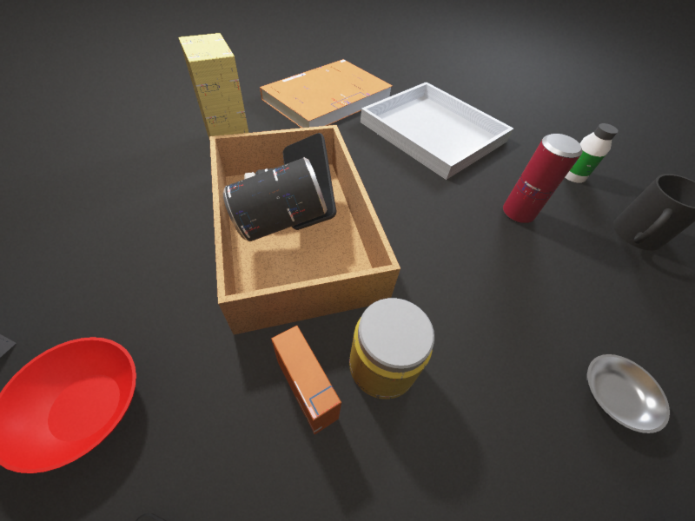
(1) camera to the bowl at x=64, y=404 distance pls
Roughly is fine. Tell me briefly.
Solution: The scene depth at the bowl at x=64, y=404 is 340 mm.
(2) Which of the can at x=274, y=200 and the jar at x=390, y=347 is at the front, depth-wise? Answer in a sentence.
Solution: Comparing how far the can at x=274, y=200 and the jar at x=390, y=347 are from the camera, the nearer is the jar.
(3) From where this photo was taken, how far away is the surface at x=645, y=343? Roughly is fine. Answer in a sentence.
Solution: From where the picture was taken, the surface at x=645, y=343 is about 428 mm away.
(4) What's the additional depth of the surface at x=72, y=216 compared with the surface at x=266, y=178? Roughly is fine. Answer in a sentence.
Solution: Measured from the camera, the surface at x=72, y=216 sits behind the surface at x=266, y=178 by 104 mm.
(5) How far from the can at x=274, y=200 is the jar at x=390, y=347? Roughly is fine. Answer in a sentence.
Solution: The jar at x=390, y=347 and the can at x=274, y=200 are 210 mm apart.
